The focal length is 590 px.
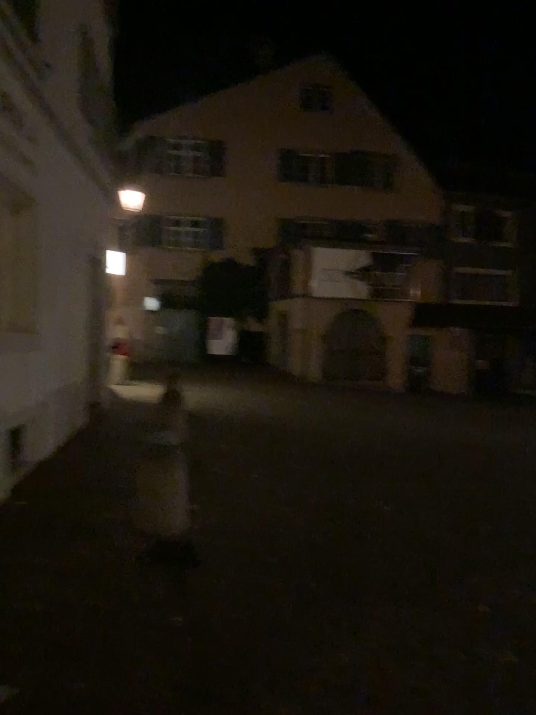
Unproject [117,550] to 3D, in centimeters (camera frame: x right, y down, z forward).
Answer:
(-99, 133, 394)

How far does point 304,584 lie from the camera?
3.70 meters

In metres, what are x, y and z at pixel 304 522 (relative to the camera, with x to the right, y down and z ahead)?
(0.30, 1.38, 4.75)

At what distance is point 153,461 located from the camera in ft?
14.4

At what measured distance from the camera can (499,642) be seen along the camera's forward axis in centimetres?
321

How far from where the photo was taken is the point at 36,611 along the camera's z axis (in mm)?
3066

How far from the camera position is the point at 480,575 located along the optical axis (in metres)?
4.05

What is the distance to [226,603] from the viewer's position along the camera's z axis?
3348mm

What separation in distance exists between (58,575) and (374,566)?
2039mm

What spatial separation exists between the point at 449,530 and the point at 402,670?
2133mm

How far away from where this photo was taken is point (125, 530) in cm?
430

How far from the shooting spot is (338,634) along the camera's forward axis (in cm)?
314

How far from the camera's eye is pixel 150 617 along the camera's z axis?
311 centimetres

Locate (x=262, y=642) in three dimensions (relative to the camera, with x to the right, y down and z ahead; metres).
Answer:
(-0.02, 1.47, 2.98)
